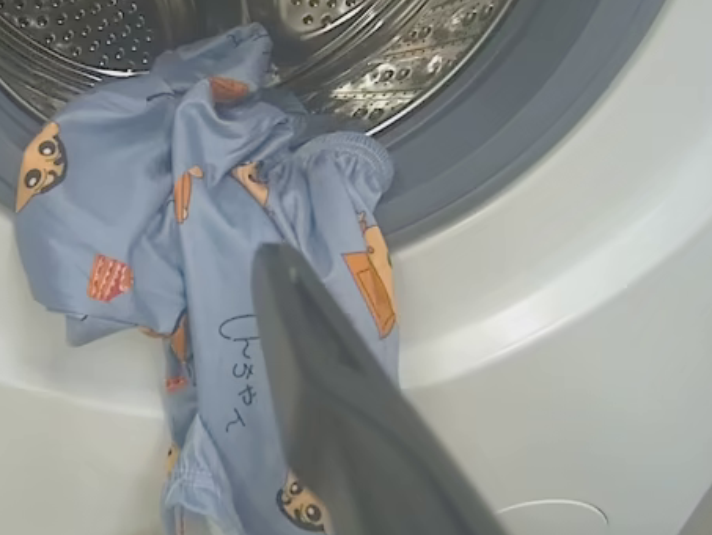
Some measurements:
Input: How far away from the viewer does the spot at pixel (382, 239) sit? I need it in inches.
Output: 14.0
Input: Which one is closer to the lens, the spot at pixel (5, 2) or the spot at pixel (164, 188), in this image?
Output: spot at pixel (164, 188)
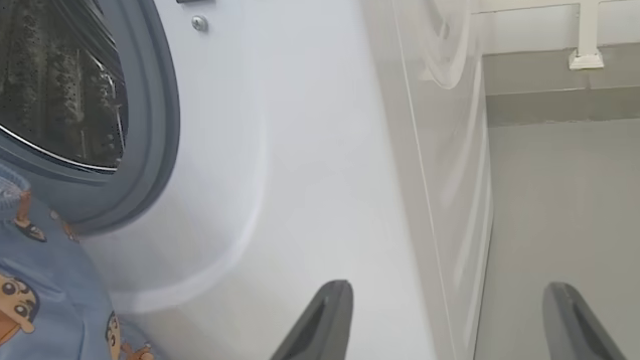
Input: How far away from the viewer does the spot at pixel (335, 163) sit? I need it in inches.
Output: 11.6
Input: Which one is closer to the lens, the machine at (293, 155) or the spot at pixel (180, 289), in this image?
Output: machine at (293, 155)
